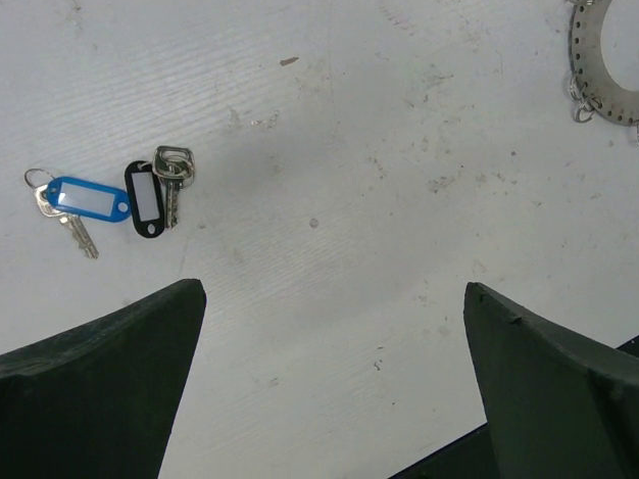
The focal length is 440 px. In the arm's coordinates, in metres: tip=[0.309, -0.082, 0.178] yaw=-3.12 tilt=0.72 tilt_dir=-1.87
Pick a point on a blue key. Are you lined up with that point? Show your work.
Blue key: at (87, 198)
Spot straight below the gripper: (277, 213)
Gap right in the image ≈ -0.119 m
Gap up in the image ≈ 0.014 m
Image right, in the arm's axes = (cos(yaw), sin(yaw)) = (cos(-3.12), sin(-3.12)) = (-1.000, -0.022)
Image up, in the arm's axes = (-sin(yaw), cos(yaw)) = (0.022, -1.000)
Move = gap right * image right + gap up * image up = -0.119 * (-1.000, -0.022) + 0.014 * (0.022, -1.000) = (0.119, -0.011) m
New position = tip + move = (0.309, -0.082) + (0.119, -0.011) = (0.428, -0.093) m
Length of the move = sqrt(0.119^2 + (-0.011)^2) = 0.120 m
Lined up (within 0.02 m)? 0.120 >= 0.02, so no
